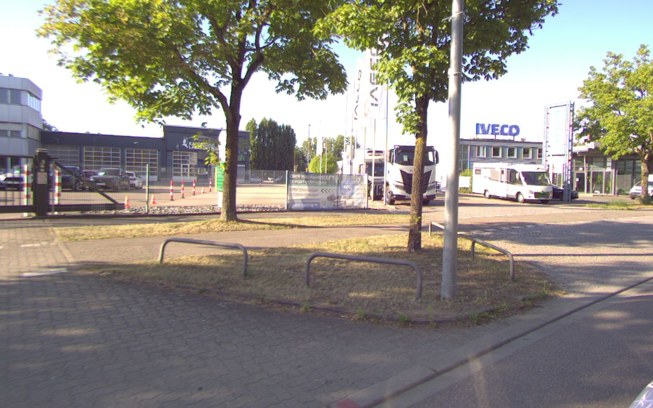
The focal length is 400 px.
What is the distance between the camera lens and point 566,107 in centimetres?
2984

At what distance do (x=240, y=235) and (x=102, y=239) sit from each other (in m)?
2.72

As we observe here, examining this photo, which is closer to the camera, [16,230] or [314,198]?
[16,230]

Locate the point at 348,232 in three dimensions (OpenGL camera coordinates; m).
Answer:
(0.55, -0.67, -9.88)

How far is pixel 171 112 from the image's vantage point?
1110 cm

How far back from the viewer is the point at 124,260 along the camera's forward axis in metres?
6.55

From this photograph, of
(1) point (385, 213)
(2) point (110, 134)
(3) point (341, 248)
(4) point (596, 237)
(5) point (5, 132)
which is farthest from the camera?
(2) point (110, 134)

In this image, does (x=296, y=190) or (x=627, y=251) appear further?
(x=296, y=190)

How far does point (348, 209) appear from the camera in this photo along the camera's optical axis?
670 inches

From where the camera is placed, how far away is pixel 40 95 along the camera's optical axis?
171 ft

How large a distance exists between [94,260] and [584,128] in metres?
37.3

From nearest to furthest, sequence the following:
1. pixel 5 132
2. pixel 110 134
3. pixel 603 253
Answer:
pixel 603 253 → pixel 5 132 → pixel 110 134

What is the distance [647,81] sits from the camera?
24.5 metres

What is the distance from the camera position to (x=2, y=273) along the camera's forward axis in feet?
18.6

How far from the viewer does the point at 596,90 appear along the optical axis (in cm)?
2835

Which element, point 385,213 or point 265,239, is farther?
point 385,213

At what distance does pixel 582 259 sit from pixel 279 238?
6242mm

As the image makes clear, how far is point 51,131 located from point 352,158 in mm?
46101

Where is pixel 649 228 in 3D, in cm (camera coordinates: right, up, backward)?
(1117, -80, -1335)

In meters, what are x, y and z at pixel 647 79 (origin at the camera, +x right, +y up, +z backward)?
(20.48, 7.61, -24.32)

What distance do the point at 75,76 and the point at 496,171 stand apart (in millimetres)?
28500

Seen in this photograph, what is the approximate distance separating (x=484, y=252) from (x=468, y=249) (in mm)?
434

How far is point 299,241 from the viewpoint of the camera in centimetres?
859
